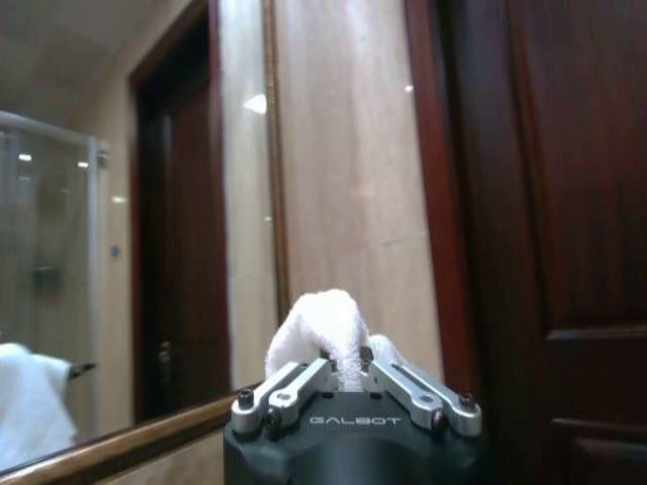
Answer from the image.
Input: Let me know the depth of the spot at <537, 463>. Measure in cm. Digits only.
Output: 71.7
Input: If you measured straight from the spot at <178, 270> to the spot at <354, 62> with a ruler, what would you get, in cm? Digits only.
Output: 114.1
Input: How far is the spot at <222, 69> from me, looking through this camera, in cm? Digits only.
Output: 130.8
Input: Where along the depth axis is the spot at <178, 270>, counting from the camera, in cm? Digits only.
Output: 160.3
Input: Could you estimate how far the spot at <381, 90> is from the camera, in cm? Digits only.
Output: 88.8
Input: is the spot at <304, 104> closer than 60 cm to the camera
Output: no
